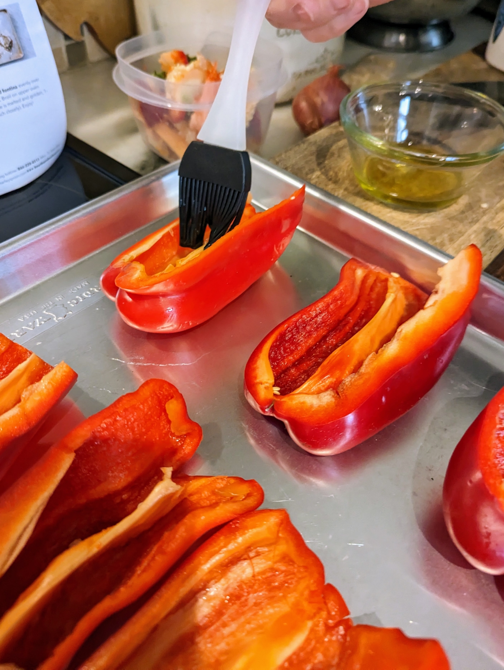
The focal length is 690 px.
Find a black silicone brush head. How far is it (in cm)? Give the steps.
Location: (211, 191)
Edge pixels: (196, 248), (223, 147)
Span in pixels = sqrt((223 - 196)^2 + (248 - 147)^2) = 105 px
Real span ≈ 4.5 cm
Distance = focal length * real span / span in pixels = 690 * 4.5 / 105 = 29.6 cm
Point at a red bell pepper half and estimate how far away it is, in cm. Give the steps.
Location: (361, 353)
Edge pixels: (264, 413), (479, 274)
Span in pixels = sqrt((479 - 264)^2 + (413 - 274)^2) = 256 px
Real span ≈ 10.0 cm
Distance = focal length * real span / span in pixels = 690 * 10.0 / 256 = 27.0 cm
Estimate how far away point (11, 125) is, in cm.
33.4
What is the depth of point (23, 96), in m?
0.335
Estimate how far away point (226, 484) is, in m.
0.245
